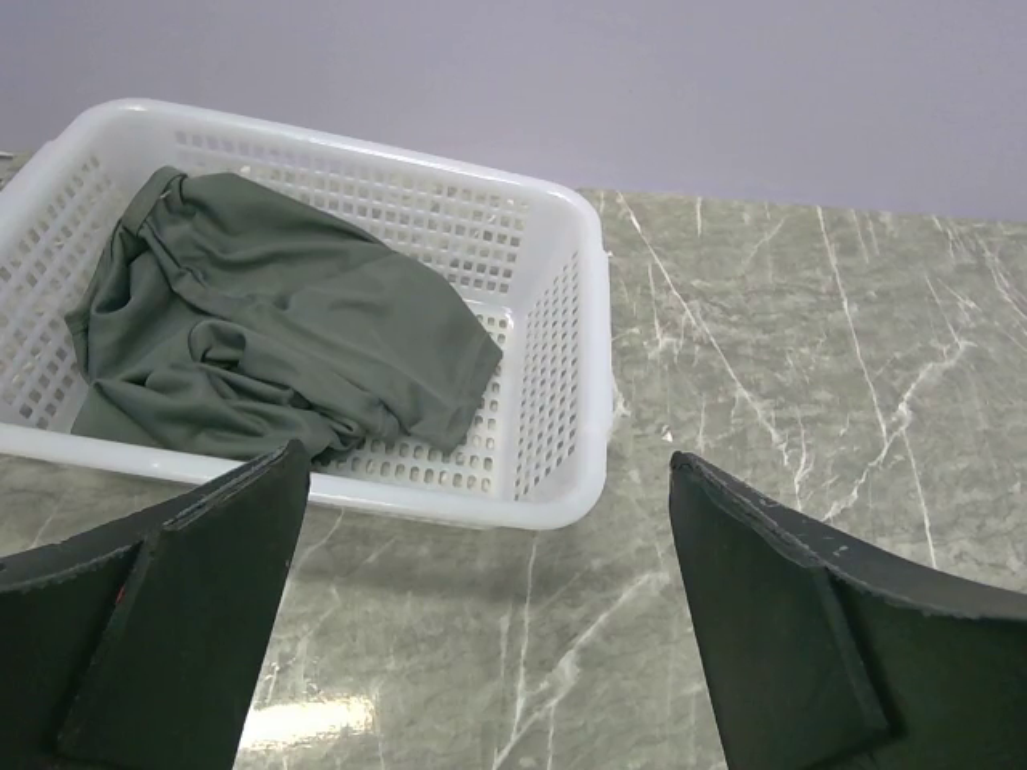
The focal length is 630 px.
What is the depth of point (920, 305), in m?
0.632
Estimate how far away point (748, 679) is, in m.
0.099
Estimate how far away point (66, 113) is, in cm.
51.2
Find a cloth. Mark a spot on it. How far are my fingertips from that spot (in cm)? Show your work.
Where the fingertips would meet: pixel (486, 463), depth ~ 14.9 cm
Cloth: pixel (244, 321), depth ~ 38.9 cm
Ahead = object depth - fingertip depth = 38.9 - 14.9 = 24.0 cm
Right of the fingertips ~ -16.0 cm
Down from the fingertips ~ -6.0 cm
Total distance = sqrt(ahead**2 + right**2 + down**2) = sqrt(24.0**2 + (-16.0)**2 + (-6.0)**2) = 29.5 cm
